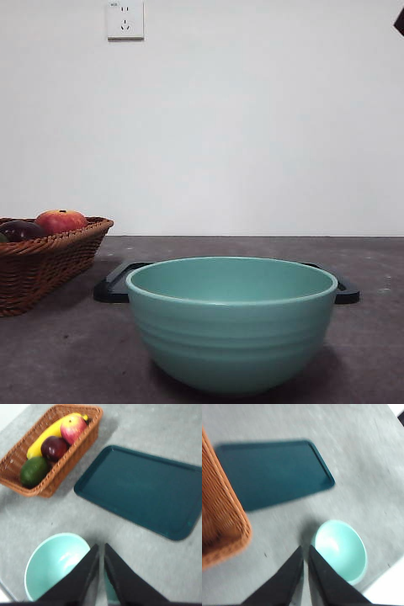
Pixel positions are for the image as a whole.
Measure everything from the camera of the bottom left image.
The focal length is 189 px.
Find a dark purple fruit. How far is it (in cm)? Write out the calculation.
Position in the image: (53, 448)
Edges: (45, 457), (62, 438)
Apparent size = √((62 − 45)² + (457 − 438)²) = 25 px
True size ≈ 6.6 cm
Depth = focal length × true size ÷ apparent size = 189 × 6.6 ÷ 25 = 49.9 cm
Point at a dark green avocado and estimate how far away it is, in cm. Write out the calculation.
Position in the image: (33, 471)
Edges: (21, 483), (45, 459)
Apparent size = √((45 − 21)² + (483 − 459)²) = 34 px
True size ≈ 8.3 cm
Depth = focal length × true size ÷ apparent size = 189 × 8.3 ÷ 34 = 46.1 cm
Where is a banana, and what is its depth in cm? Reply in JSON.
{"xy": [45, 438], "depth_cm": 50.8}
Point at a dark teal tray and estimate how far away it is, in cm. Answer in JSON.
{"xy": [148, 490], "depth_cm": 38.5}
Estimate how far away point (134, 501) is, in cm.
38.2
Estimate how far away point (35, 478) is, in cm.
44.8
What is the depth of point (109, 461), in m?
0.462
